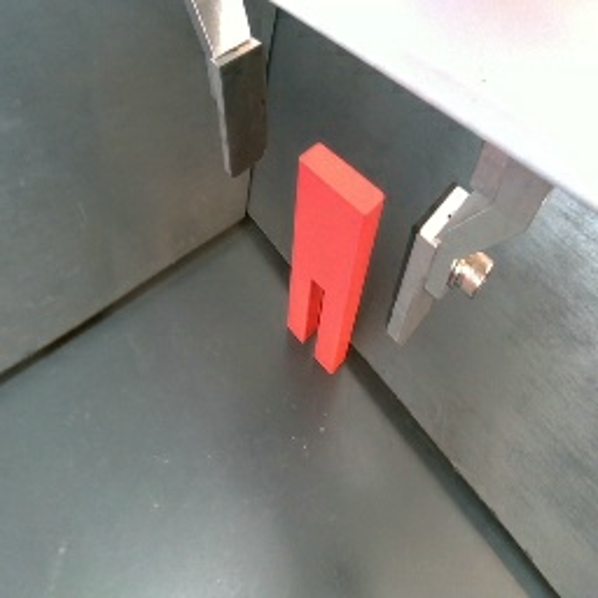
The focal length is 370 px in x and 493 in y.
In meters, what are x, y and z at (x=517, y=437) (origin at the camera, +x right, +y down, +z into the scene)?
(0.114, 0.052, 0.184)

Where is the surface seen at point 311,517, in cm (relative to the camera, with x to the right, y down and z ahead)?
(1.0, 8.5, 19.1)

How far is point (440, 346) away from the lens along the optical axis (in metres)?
0.205

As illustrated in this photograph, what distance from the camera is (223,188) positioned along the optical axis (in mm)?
272

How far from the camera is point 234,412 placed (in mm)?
216

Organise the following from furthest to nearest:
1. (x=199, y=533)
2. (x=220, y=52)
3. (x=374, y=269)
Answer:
(x=374, y=269) → (x=199, y=533) → (x=220, y=52)

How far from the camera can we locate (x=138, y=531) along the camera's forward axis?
182 mm

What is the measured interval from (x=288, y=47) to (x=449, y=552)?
0.271 meters

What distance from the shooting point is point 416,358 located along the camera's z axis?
8.31 inches

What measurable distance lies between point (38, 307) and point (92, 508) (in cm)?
9.6

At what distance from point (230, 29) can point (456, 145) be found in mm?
148

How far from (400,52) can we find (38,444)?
22.6 centimetres

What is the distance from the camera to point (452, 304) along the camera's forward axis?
0.669 ft

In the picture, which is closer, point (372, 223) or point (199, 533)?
point (372, 223)

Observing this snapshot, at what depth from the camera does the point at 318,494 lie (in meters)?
0.197

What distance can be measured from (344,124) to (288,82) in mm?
57

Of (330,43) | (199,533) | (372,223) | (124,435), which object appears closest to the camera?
(372,223)

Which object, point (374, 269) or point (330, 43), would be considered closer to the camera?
point (374, 269)

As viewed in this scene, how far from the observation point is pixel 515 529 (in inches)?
7.13

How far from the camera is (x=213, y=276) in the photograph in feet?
0.865

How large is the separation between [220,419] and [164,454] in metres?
0.033

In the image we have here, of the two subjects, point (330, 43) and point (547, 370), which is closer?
point (547, 370)

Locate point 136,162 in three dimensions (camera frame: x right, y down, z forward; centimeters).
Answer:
(-10.2, -6.9, 24.0)
